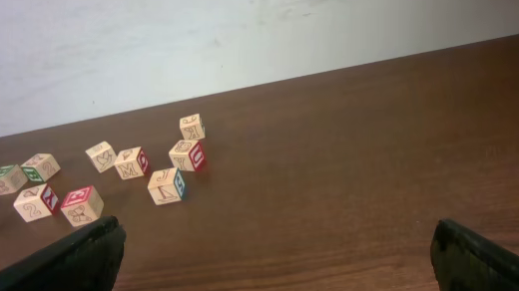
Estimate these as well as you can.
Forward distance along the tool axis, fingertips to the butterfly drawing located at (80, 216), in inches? about 8.4 in
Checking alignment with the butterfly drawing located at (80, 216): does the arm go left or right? left
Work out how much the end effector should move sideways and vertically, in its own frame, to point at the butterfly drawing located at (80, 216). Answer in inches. left by 8.9 in, then down by 7.4 in
